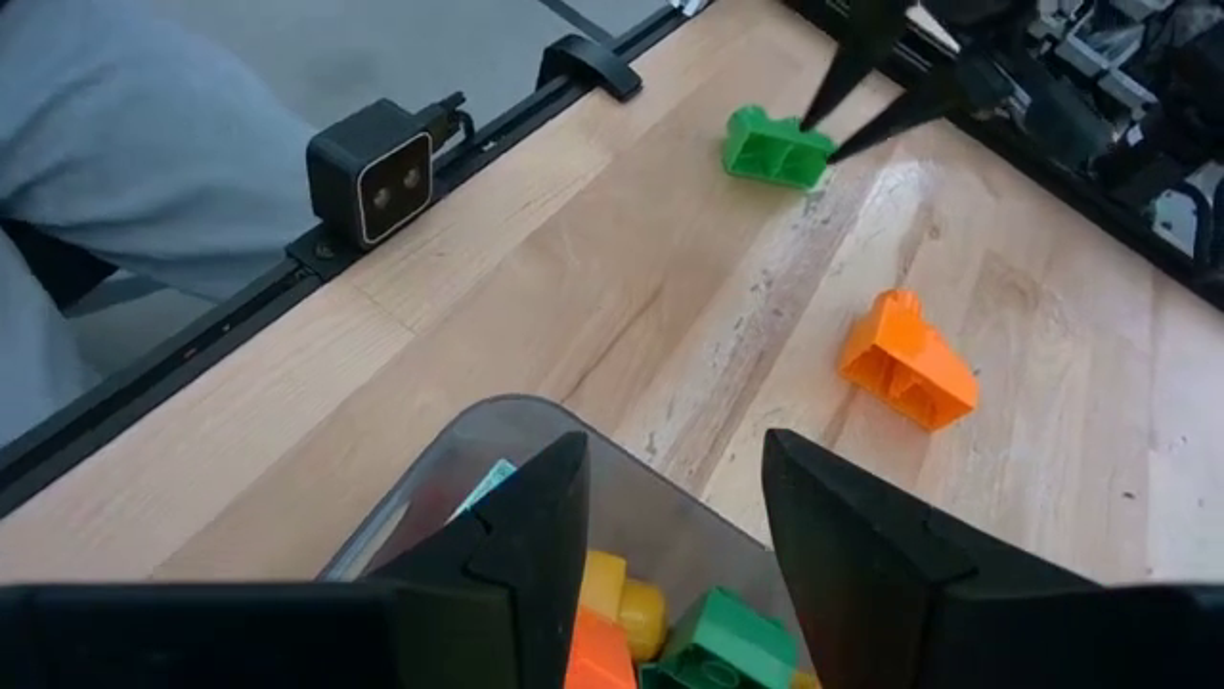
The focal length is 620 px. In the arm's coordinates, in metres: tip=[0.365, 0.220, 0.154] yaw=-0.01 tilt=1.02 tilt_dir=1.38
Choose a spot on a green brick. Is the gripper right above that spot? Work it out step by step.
Green brick: at (769, 146)
Going straight down, the gripper lands at: (526, 629)
Gap right in the image ≈ 0.119 m
Gap up in the image ≈ 0.277 m
Image right, in the arm's axes = (cos(yaw), sin(yaw)) = (cos(-0.01), sin(-0.01)) = (1.000, -0.010)
Image up, in the arm's axes = (-sin(yaw), cos(yaw)) = (0.010, 1.000)
Move = gap right × image right + gap up × image up = 0.119 × (1.000, -0.010) + 0.277 × (0.010, 1.000) = (0.122, 0.276) m
Target = tip + move = (0.365, 0.220) + (0.122, 0.276) = (0.487, 0.496) m
Length of the move = √(0.122² + 0.276²) = 0.302 m
Lined up (within 0.02 m)? 0.302 ≥ 0.02, so no
